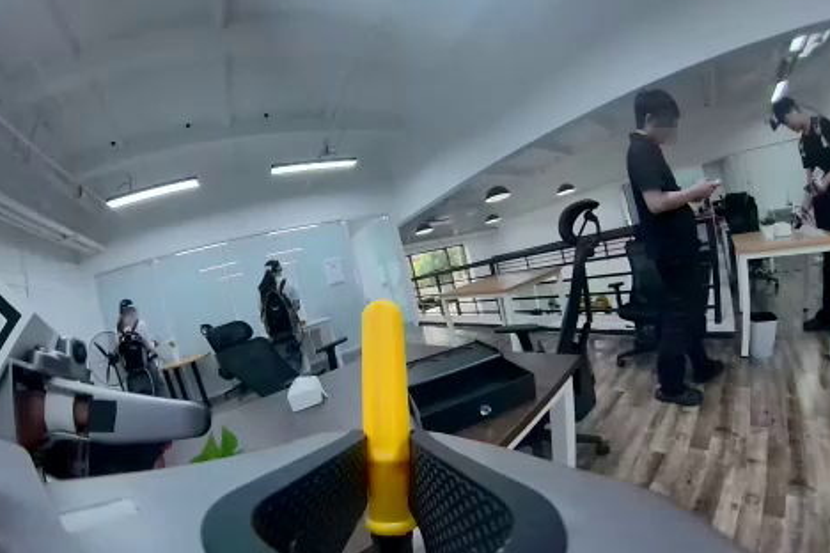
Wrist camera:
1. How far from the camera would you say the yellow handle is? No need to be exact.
5 inches
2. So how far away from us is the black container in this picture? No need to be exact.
23 inches
